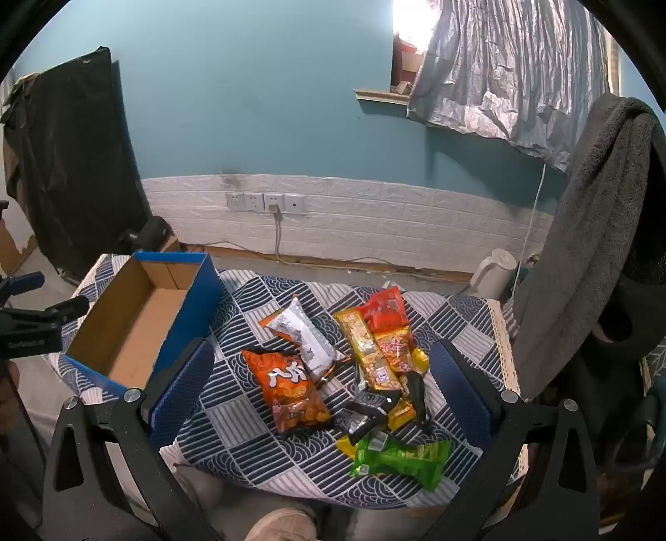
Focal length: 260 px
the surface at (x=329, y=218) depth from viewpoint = 101.1 cm
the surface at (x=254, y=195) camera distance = 98.9 cm
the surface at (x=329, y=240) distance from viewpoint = 108.5 cm
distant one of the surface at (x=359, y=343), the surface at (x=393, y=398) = the surface at (x=359, y=343)
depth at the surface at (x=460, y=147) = 71.6 cm
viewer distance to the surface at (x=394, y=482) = 25.8 cm
